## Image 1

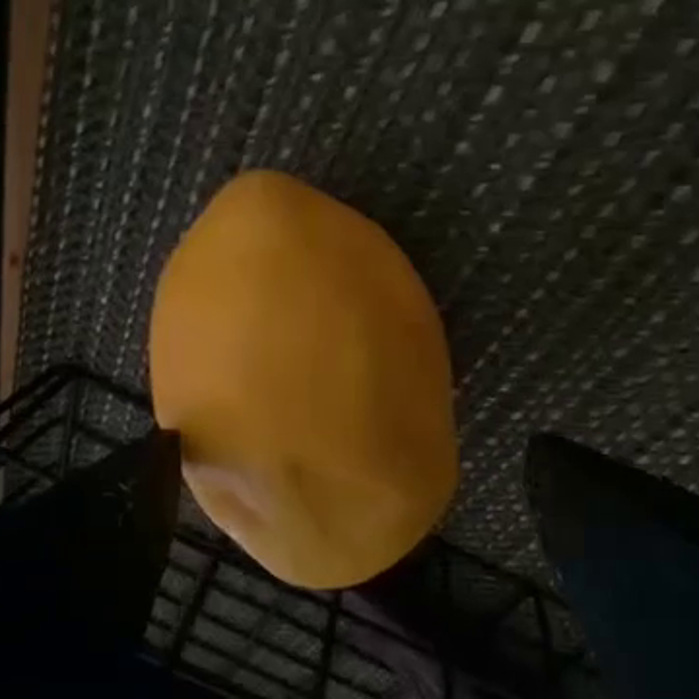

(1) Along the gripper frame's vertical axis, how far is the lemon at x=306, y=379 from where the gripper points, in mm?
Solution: up 16 millimetres
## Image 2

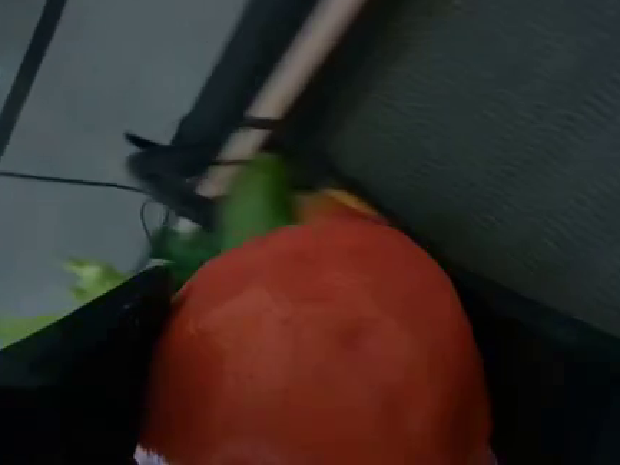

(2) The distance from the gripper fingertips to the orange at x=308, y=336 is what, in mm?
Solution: 36 millimetres
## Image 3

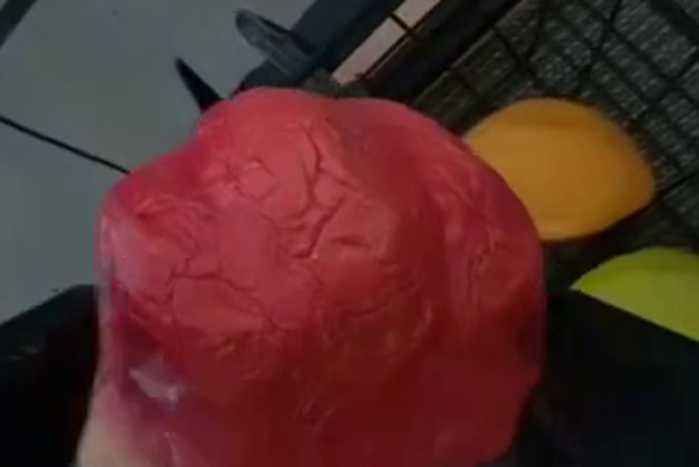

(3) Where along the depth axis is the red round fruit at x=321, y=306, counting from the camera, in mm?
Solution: 95 millimetres
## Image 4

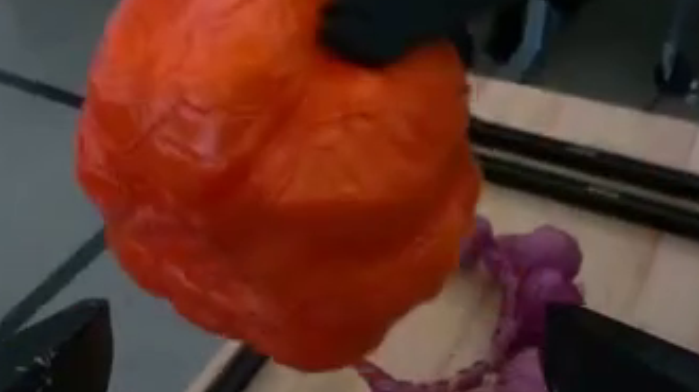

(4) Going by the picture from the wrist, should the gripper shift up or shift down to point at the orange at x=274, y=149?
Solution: up
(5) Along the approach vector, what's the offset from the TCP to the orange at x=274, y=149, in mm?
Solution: 6 millimetres
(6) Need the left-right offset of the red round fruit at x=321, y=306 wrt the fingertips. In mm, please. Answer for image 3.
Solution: left 3 millimetres
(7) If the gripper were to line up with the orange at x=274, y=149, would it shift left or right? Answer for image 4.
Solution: left
